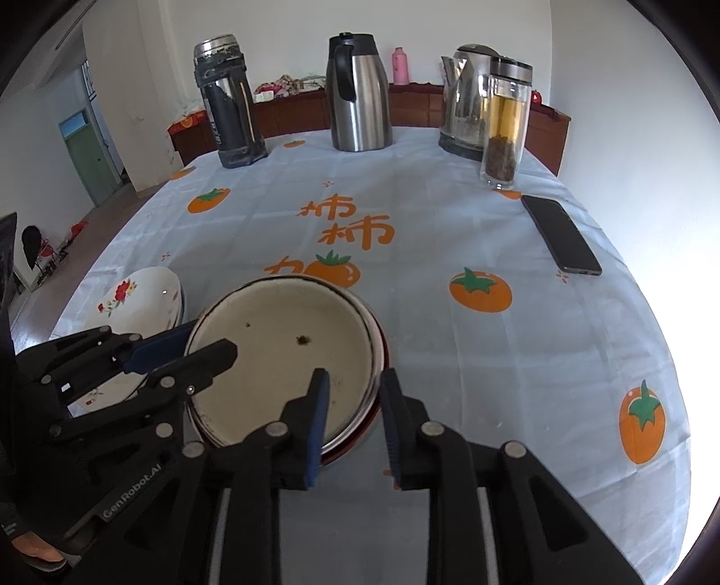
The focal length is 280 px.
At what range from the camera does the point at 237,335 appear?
0.503 feet

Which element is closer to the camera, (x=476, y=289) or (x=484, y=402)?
(x=484, y=402)

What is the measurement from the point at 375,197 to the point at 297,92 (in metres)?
2.25

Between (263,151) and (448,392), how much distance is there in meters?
0.61

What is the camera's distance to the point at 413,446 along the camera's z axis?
0.07 meters

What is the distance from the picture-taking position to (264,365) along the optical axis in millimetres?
148

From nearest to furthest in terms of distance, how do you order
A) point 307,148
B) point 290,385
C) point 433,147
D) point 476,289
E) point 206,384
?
point 206,384, point 290,385, point 476,289, point 433,147, point 307,148

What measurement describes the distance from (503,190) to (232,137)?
1.804ft

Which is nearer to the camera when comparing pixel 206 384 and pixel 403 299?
pixel 206 384

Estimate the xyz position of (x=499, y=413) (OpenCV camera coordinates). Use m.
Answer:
(0.108, 0.078, 0.171)

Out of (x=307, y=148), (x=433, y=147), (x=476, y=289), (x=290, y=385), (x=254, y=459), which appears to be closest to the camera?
(x=254, y=459)

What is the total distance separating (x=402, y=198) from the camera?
0.36 meters

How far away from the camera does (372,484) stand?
153 mm

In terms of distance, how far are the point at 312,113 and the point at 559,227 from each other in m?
2.15

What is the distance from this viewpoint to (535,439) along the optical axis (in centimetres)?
15.2

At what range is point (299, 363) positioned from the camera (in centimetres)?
14.8

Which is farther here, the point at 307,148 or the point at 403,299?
the point at 307,148

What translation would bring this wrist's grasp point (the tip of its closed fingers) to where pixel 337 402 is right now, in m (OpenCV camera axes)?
(-0.008, 0.010, 0.001)

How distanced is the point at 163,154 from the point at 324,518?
3.84 metres

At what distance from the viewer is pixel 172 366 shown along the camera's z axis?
0.11 meters

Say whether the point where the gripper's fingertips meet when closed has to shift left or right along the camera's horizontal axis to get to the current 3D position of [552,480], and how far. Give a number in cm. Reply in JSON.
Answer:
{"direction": "right", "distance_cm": 5.3}

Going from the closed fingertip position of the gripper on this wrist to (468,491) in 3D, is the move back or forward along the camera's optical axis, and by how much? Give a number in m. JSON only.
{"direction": "back", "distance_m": 0.079}

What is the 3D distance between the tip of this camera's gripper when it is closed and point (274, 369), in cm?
4.8

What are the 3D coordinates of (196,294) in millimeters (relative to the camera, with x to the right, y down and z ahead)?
(-178, -15, 281)

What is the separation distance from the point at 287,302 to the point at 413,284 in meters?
0.14

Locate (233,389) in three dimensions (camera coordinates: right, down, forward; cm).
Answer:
(-6.5, 4.5, 13.7)

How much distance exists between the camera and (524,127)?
282 mm
